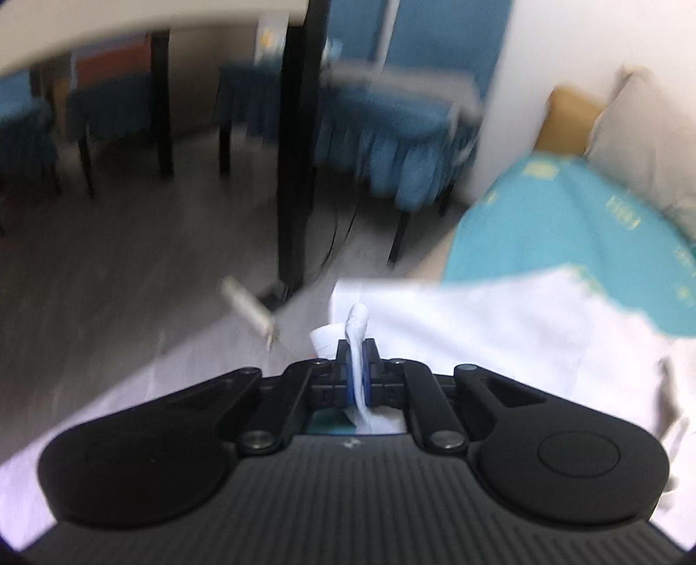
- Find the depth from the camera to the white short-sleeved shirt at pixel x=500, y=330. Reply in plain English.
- From the viewpoint of this photo, the white short-sleeved shirt at pixel x=500, y=330 is 158 mm away.
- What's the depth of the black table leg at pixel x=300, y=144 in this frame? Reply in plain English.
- The black table leg at pixel x=300, y=144 is at a depth of 516 mm.
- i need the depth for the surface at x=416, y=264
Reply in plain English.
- Judging by eye, the surface at x=416, y=264 is 873 mm from the camera.
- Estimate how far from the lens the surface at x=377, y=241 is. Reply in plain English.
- The depth of the surface at x=377, y=241 is 910 mm.
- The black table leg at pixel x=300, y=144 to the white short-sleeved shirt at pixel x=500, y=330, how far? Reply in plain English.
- The black table leg at pixel x=300, y=144 and the white short-sleeved shirt at pixel x=500, y=330 sit about 464 mm from each other.
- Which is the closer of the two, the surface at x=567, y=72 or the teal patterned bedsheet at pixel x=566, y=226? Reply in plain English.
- Out of the surface at x=567, y=72 and the teal patterned bedsheet at pixel x=566, y=226, closest to the camera is the teal patterned bedsheet at pixel x=566, y=226.
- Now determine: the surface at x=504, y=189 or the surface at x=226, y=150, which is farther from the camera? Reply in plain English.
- Between the surface at x=504, y=189 and the surface at x=226, y=150, the more distant from the lens is the surface at x=226, y=150.
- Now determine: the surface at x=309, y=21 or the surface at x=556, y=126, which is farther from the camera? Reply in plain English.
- Ranking the surface at x=309, y=21 and the surface at x=556, y=126 by depth, the farther comes out as the surface at x=556, y=126.
